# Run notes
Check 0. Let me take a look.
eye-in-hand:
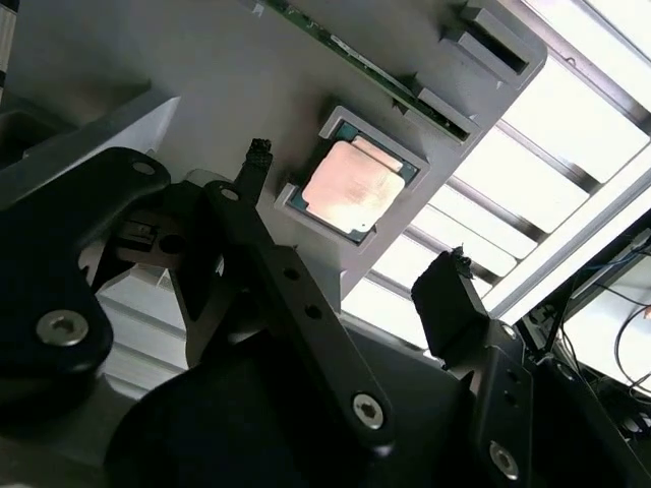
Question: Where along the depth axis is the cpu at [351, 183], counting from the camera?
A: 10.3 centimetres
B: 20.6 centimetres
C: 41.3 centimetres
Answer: B

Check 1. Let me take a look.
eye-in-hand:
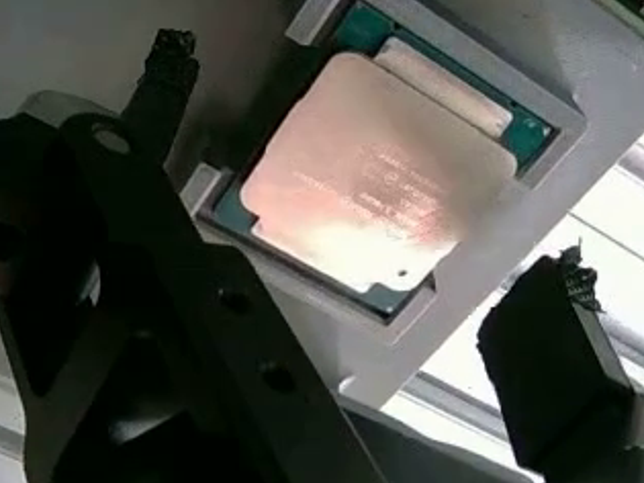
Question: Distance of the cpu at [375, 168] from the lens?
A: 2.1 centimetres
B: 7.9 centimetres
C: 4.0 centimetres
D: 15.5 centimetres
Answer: D

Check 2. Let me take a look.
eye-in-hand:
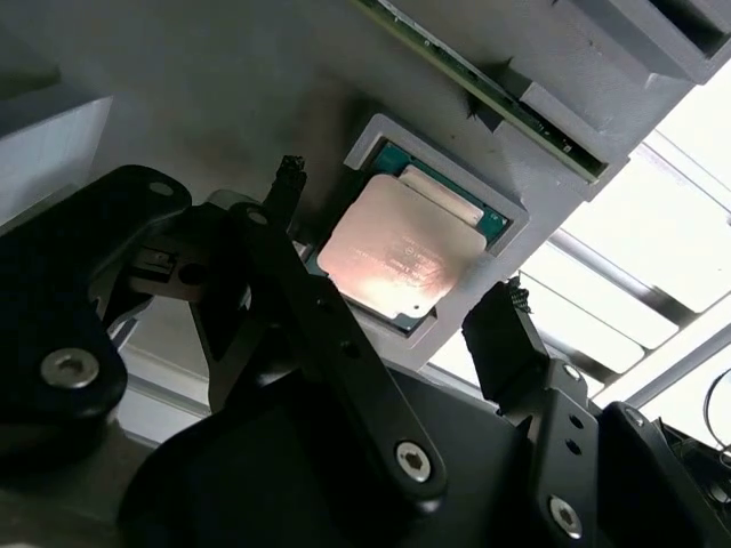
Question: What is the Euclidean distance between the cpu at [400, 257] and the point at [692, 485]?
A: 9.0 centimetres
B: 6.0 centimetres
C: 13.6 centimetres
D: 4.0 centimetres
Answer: A

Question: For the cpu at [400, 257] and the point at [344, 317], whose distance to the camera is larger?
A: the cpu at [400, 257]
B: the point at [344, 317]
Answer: A

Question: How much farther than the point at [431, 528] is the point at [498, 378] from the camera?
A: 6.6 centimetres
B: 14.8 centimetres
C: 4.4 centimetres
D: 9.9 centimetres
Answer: A

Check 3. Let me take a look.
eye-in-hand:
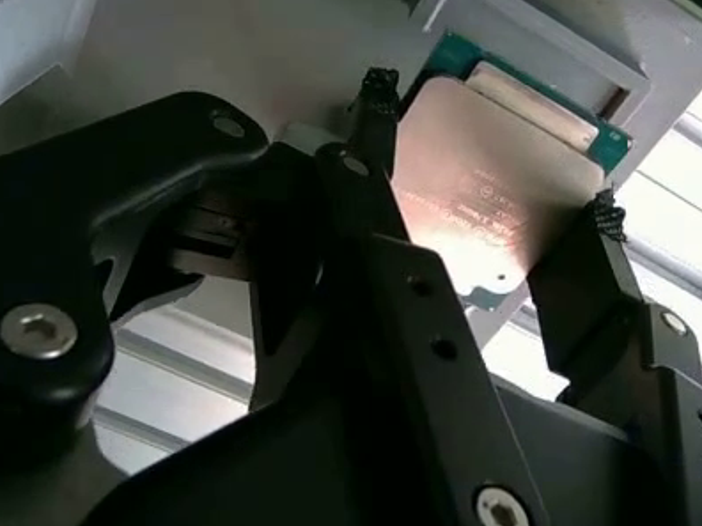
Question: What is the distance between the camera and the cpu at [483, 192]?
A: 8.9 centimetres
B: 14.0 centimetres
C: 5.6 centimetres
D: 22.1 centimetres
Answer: B

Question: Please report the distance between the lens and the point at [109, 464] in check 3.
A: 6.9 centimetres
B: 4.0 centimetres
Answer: A

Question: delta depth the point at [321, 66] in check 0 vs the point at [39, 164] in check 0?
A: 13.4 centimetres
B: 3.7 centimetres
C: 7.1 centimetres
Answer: C

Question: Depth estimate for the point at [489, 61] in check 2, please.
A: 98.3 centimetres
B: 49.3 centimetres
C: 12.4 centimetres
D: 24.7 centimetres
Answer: C

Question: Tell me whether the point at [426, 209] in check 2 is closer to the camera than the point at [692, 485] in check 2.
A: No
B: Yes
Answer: A

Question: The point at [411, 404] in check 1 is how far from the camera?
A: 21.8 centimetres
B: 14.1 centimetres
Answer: A

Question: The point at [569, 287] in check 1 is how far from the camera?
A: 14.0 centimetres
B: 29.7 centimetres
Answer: A

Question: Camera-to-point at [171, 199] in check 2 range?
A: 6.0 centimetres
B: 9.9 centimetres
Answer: B

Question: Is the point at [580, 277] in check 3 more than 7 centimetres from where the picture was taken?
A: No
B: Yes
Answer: B

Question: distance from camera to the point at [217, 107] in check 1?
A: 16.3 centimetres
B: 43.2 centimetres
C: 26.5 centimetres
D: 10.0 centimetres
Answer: A

